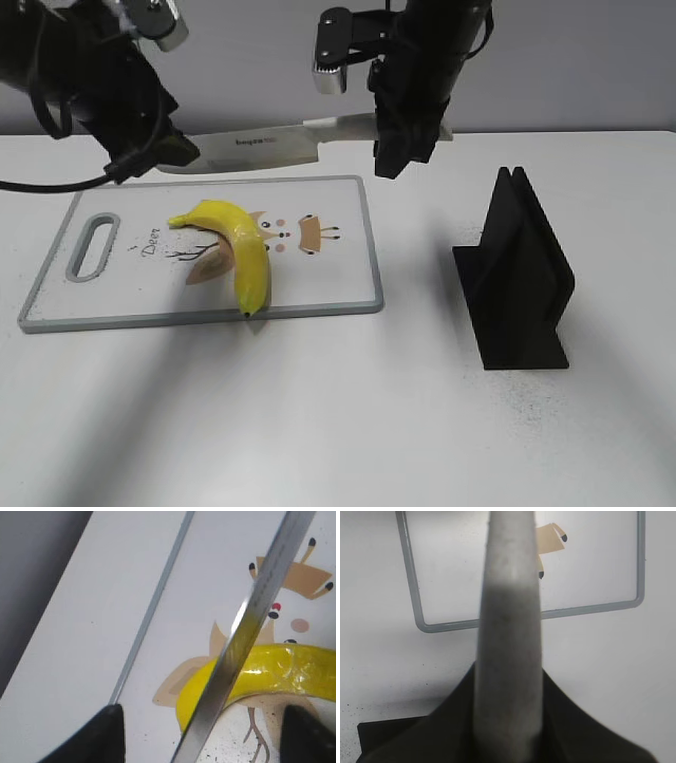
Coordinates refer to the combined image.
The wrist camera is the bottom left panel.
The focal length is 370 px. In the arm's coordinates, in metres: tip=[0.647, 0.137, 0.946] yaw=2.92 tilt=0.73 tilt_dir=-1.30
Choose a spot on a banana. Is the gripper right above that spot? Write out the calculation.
Banana: at (335, 677)
Going straight down, the gripper lands at: (287, 738)
Error right in the image ≈ 0.037 m
Error up in the image ≈ 0.039 m
Image right, in the arm's axes = (cos(yaw), sin(yaw)) = (cos(2.92), sin(2.92)) = (-0.976, 0.220)
Image up, in the arm's axes = (-sin(yaw), cos(yaw)) = (-0.220, -0.976)
Move = error right * image right + error up * image up = 0.037 * (-0.976, 0.220) + 0.039 * (-0.220, -0.976) = (-0.045, -0.030) m
New position = tip + move = (0.647, 0.137) + (-0.045, -0.030) = (0.602, 0.107) m
Distance to move = sqrt((-0.045)^2 + (-0.030)^2) = 0.054 m
Lined up (within 0.02 m)? 0.054 >= 0.02, so no
